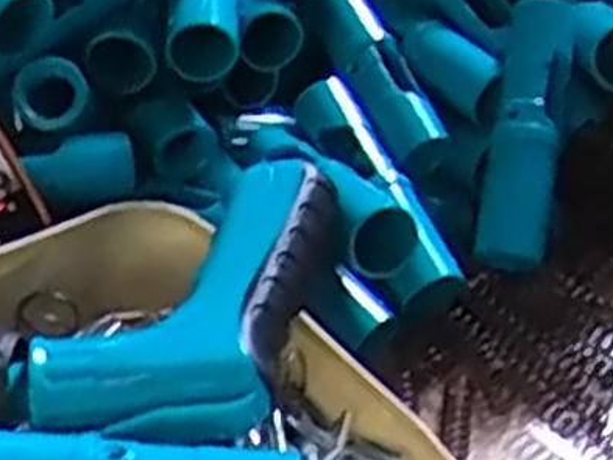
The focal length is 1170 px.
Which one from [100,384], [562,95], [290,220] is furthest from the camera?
[562,95]

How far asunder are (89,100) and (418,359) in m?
0.171

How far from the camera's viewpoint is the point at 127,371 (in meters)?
0.370

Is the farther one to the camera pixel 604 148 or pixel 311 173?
pixel 604 148

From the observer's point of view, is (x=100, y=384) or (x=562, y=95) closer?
(x=100, y=384)

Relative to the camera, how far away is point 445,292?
1.564ft

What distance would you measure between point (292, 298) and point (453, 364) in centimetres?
9.9

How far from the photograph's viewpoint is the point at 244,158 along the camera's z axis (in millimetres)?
530

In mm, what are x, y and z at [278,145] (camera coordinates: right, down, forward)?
(-12, -37, 517)

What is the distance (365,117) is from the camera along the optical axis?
528 millimetres

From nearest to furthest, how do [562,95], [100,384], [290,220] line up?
[100,384] → [290,220] → [562,95]

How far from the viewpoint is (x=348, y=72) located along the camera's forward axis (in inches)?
21.51

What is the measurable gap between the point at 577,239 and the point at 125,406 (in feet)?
0.821

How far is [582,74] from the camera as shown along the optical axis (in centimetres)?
52.6

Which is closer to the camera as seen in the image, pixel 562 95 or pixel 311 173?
pixel 311 173

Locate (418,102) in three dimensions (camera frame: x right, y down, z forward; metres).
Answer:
(0.051, -0.058, 0.528)

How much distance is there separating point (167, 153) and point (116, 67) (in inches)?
1.62

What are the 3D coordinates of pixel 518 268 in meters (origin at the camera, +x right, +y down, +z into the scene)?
(0.090, 0.016, 0.493)

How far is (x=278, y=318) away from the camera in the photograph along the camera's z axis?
0.389 m

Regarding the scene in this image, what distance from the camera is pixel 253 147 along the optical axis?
530 mm

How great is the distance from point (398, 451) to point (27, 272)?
0.157 meters

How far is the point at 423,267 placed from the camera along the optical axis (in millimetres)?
480

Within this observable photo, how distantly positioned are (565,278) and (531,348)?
0.124 ft
